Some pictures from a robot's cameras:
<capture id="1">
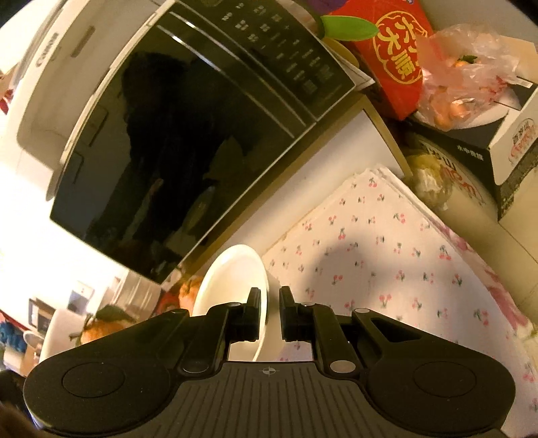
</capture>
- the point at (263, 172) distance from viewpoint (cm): 32.5
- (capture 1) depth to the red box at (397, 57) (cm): 36.7
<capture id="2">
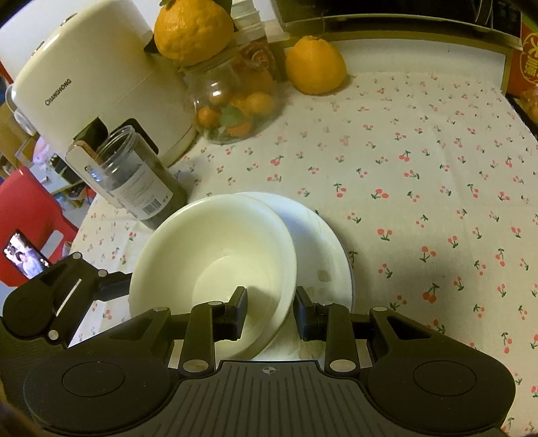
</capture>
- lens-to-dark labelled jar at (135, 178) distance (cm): 23.2
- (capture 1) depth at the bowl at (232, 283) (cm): 19.5
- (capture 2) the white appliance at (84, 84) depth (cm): 20.7
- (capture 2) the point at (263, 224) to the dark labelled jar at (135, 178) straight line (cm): 17.3
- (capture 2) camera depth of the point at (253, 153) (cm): 30.9
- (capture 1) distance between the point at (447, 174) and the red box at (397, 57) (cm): 31.0
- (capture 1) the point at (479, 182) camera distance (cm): 37.5
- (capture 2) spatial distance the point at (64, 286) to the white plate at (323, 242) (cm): 18.1
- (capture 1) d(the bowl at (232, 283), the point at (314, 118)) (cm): 22.6
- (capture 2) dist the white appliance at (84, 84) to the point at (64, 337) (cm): 28.9
